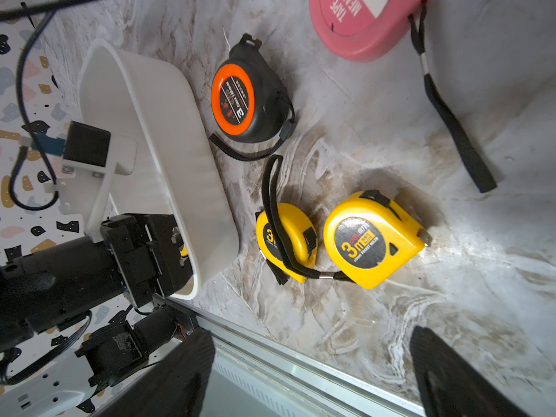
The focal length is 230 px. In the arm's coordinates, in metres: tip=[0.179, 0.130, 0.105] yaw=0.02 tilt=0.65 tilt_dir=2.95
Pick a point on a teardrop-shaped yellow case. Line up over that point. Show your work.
Teardrop-shaped yellow case: at (367, 242)
Going straight down, the gripper lands at: (380, 262)
Error right in the image ~ -0.009 m
Error up in the image ~ 0.011 m
Image right, in the arm's axes = (cos(yaw), sin(yaw)) = (cos(0.02), sin(0.02)) = (1.000, 0.020)
Image up, in the arm's axes = (-sin(yaw), cos(yaw)) = (-0.020, 1.000)
Move = error right * image right + error up * image up = -0.009 * (1.000, 0.020) + 0.011 * (-0.020, 1.000) = (-0.009, 0.011) m
Target = tip + move = (0.179, 0.130) + (-0.009, 0.011) = (0.170, 0.141) m
Length of the move = sqrt((-0.009)**2 + 0.011**2) = 0.014 m
Lined up to begin with (within 0.02 m)? 0.014 < 0.02, so yes
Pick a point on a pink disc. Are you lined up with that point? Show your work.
Pink disc: at (360, 32)
Going straight down, the gripper lands at: (380, 262)
Error right in the image ~ -0.024 m
Error up in the image ~ 0.119 m
Image right, in the arm's axes = (cos(yaw), sin(yaw)) = (cos(0.02), sin(0.02)) = (1.000, 0.020)
Image up, in the arm's axes = (-sin(yaw), cos(yaw)) = (-0.020, 1.000)
Move = error right * image right + error up * image up = -0.024 * (1.000, 0.020) + 0.119 * (-0.020, 1.000) = (-0.026, 0.119) m
Target = tip + move = (0.179, 0.130) + (-0.026, 0.119) = (0.153, 0.249) m
Length of the move = sqrt((-0.026)**2 + 0.119**2) = 0.122 m
Lined up (within 0.02 m)? 0.122 >= 0.02, so no
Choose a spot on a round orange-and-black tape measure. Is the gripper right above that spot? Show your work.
Round orange-and-black tape measure: at (244, 101)
Going straight down, the gripper lands at: (380, 262)
Error right in the image ~ -0.102 m
Error up in the image ~ 0.090 m
Image right, in the arm's axes = (cos(yaw), sin(yaw)) = (cos(0.02), sin(0.02)) = (1.000, 0.020)
Image up, in the arm's axes = (-sin(yaw), cos(yaw)) = (-0.020, 1.000)
Move = error right * image right + error up * image up = -0.102 * (1.000, 0.020) + 0.090 * (-0.020, 1.000) = (-0.104, 0.088) m
Target = tip + move = (0.179, 0.130) + (-0.104, 0.088) = (0.075, 0.218) m
Length of the move = sqrt((-0.104)**2 + 0.088**2) = 0.136 m
Lined up (within 0.02 m)? 0.136 >= 0.02, so no
